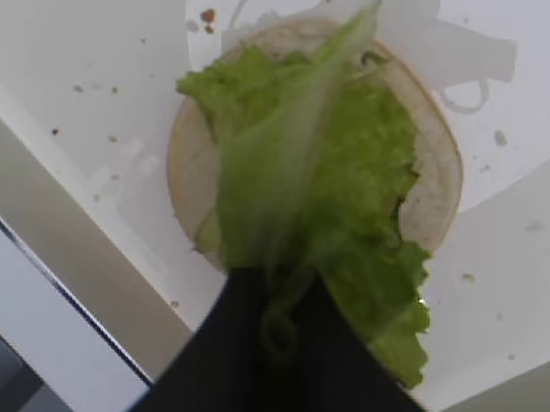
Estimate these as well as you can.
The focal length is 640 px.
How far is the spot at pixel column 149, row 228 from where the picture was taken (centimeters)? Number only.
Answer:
22.7
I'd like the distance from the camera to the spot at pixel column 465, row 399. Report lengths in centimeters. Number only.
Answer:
23.9
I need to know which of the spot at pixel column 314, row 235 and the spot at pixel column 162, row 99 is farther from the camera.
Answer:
spot at pixel column 162, row 99
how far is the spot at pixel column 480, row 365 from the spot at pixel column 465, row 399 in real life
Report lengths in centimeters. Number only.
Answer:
1.6
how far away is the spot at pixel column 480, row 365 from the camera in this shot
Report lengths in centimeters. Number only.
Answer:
23.2
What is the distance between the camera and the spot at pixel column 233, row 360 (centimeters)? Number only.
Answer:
8.7
